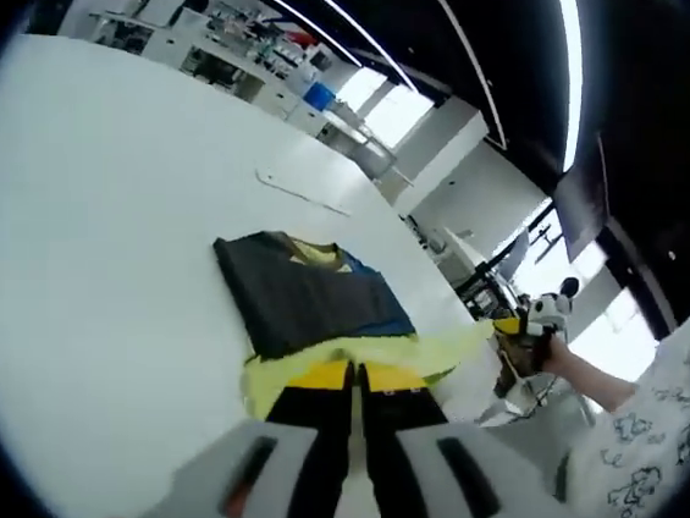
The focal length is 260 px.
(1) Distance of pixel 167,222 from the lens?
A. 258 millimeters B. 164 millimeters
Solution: A.
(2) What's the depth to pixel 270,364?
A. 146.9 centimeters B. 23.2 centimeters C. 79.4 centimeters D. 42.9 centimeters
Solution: B.
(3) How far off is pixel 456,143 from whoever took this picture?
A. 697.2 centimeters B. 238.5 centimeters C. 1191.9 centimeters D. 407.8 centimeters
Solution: D.
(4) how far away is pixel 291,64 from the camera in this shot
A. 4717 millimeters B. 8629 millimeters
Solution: A.
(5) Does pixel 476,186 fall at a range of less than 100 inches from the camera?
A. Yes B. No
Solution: B.
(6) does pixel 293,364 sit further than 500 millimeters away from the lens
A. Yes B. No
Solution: B.
